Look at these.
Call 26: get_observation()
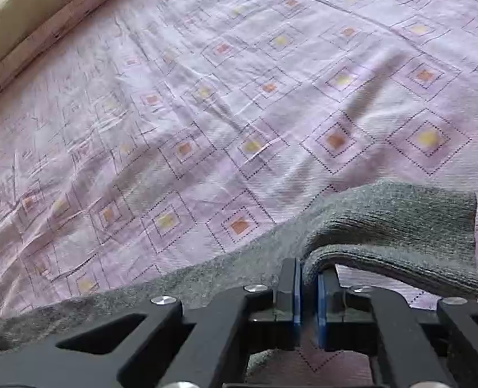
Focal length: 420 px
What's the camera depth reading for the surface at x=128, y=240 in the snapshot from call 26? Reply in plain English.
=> Roughly 0.327 meters.
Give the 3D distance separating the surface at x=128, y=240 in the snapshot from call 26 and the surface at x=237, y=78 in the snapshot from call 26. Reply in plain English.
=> That's roughly 0.165 meters.
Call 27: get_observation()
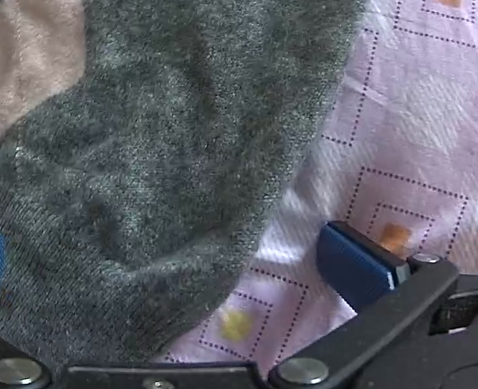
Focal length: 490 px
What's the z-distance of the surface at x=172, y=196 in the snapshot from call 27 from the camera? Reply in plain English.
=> Close to 0.156 meters.
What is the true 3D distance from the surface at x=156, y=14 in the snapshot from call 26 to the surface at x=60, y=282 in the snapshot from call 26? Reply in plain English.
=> I get 0.347 meters.
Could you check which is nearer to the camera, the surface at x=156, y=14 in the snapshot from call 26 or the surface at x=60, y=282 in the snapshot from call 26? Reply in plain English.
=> The surface at x=60, y=282 in the snapshot from call 26, I think.
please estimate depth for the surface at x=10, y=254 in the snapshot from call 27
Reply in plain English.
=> The camera is 0.161 meters from the surface at x=10, y=254 in the snapshot from call 27.
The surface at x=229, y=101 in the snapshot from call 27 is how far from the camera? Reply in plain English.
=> Roughly 0.155 meters from the viewpoint.
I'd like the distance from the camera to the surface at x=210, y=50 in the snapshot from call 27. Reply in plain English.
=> Somewhere near 0.158 meters.
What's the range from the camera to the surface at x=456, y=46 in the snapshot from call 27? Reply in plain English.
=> Estimated at 0.148 meters.
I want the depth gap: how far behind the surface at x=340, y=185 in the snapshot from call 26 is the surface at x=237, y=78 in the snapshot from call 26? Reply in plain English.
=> It's 0.109 meters deeper.
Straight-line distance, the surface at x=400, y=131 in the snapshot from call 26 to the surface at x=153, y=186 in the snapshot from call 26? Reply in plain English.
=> Somewhere around 0.197 meters.
